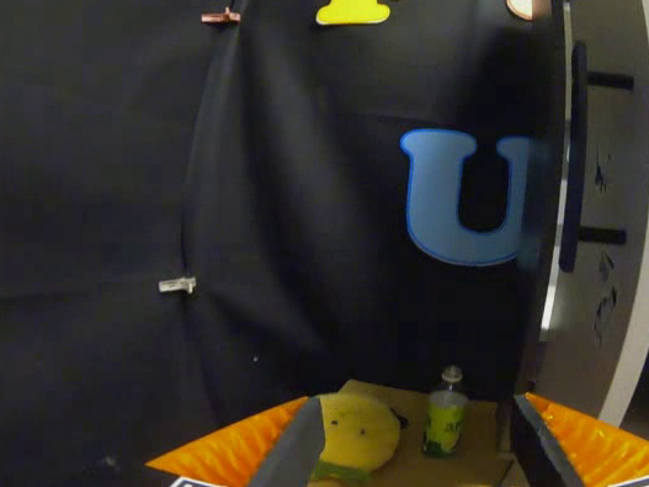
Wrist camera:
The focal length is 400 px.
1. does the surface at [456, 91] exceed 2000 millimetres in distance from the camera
No
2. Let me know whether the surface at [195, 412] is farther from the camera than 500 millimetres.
Yes
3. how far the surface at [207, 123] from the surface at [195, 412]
About 798 millimetres, straight-line.
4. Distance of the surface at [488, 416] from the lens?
The surface at [488, 416] sits about 658 millimetres away.
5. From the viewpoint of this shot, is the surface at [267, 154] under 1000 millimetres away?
Yes
